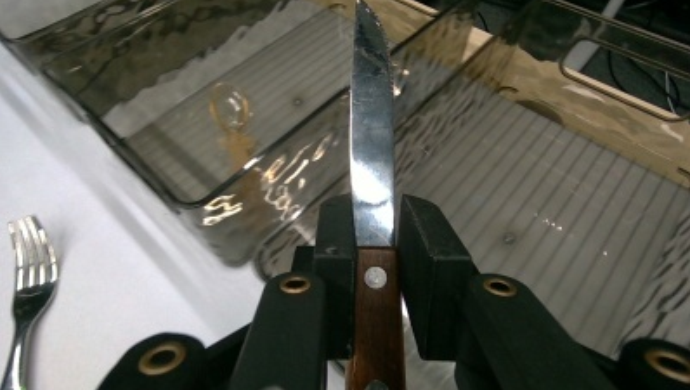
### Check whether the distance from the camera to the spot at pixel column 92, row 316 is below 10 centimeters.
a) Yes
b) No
b

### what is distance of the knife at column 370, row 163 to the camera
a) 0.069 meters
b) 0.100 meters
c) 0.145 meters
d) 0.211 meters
b

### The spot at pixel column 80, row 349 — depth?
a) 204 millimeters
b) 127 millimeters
a

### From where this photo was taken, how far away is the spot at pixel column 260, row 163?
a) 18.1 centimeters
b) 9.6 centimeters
a

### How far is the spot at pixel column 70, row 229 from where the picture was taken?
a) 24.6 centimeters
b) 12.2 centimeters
a

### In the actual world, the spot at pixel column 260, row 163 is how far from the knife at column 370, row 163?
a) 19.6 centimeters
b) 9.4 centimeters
b

